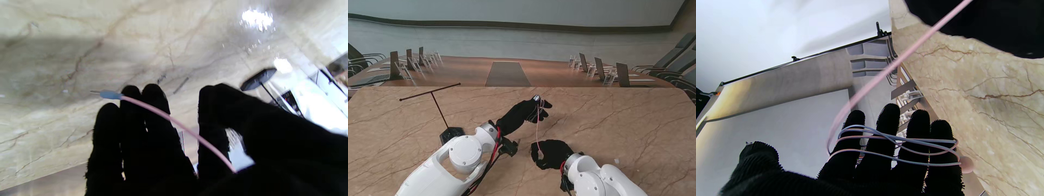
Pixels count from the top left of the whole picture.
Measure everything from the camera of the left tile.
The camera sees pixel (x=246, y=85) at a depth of 386mm.
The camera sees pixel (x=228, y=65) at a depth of 271mm.
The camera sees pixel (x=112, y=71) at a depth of 168mm.
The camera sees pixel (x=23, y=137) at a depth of 202mm.
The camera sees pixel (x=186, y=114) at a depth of 411mm.
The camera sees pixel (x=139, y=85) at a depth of 210mm.
